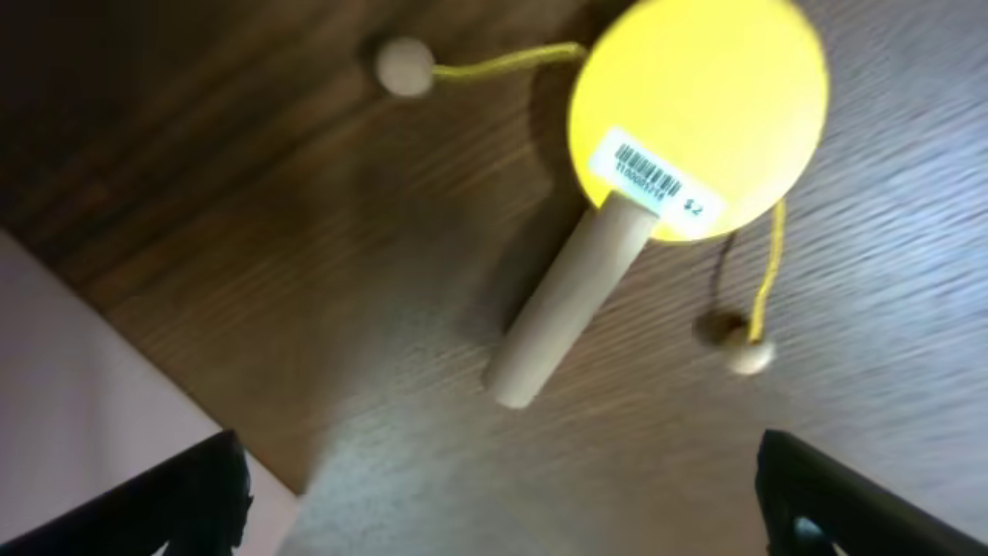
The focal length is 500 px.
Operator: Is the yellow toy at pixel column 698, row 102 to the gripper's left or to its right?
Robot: right
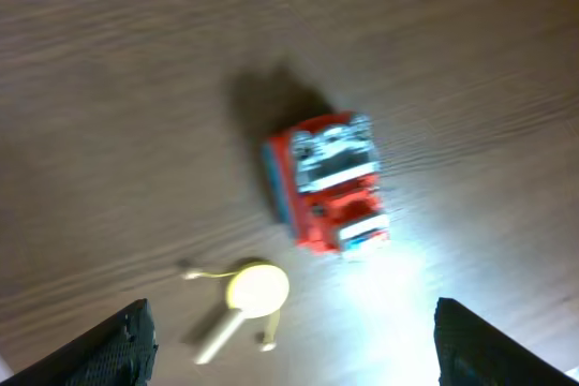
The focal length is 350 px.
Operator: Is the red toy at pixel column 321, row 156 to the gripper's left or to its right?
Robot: right
